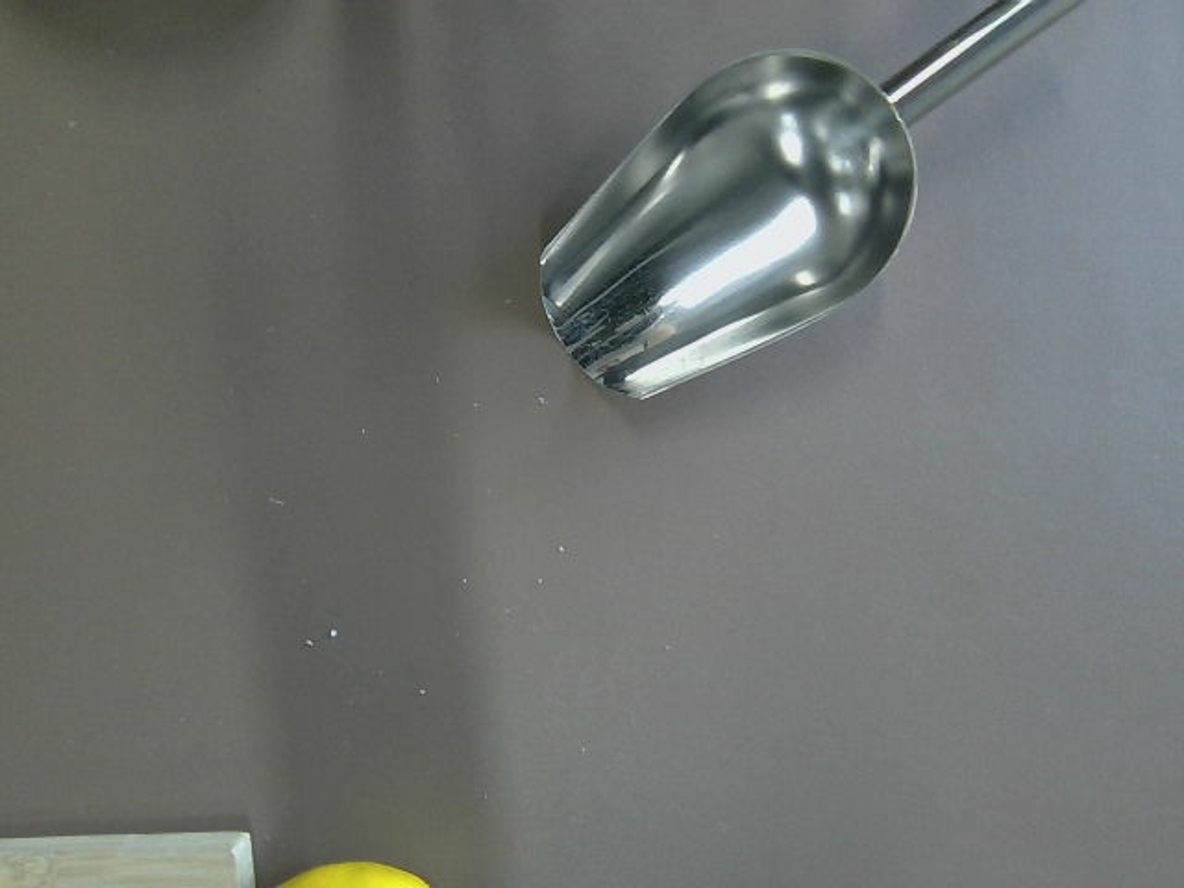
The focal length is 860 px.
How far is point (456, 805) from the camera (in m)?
0.365
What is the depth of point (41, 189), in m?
0.350
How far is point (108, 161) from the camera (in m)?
0.350
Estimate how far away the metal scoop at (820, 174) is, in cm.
31.8
